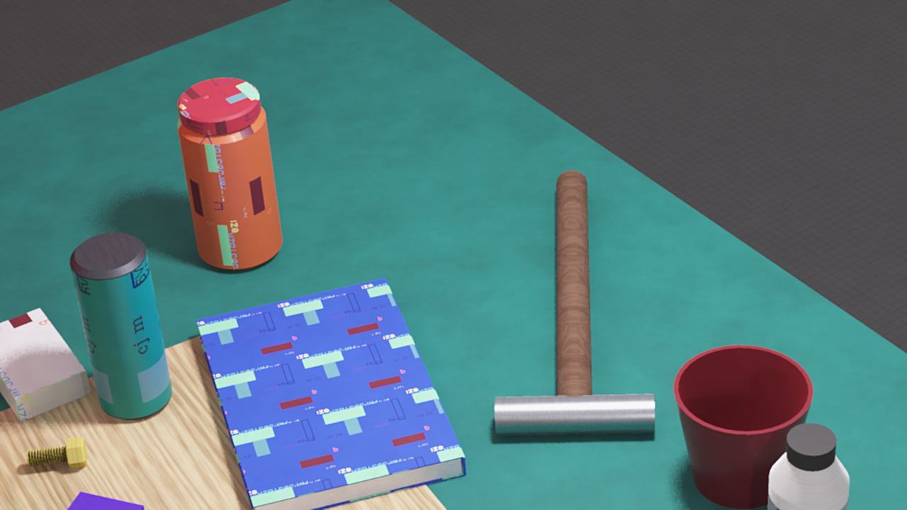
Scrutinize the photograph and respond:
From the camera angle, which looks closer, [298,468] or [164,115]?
[298,468]

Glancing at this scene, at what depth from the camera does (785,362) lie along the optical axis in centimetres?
135.4

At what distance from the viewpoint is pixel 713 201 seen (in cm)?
312.3

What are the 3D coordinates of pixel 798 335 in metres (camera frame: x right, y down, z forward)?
(0.254, 0.059, 1.496)

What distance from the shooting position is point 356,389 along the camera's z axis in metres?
1.449

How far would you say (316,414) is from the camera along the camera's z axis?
4.688 ft

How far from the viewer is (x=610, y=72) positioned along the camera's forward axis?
3.445 m

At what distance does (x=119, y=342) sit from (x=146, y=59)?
52.1 centimetres

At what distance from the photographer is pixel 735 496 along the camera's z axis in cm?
134.4

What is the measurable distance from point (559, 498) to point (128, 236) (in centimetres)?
34.8

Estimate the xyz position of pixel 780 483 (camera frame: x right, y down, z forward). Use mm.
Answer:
(201, 141, 1254)

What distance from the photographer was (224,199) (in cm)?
155.5

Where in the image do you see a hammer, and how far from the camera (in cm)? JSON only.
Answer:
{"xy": [574, 345], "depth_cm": 146.2}

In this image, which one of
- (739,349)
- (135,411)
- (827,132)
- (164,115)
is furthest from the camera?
(827,132)

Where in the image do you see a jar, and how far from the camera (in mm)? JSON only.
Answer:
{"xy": [229, 173], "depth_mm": 1541}

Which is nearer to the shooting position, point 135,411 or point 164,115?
point 135,411

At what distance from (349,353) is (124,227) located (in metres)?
0.278

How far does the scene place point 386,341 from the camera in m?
1.491

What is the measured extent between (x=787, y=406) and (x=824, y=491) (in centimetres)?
12.6
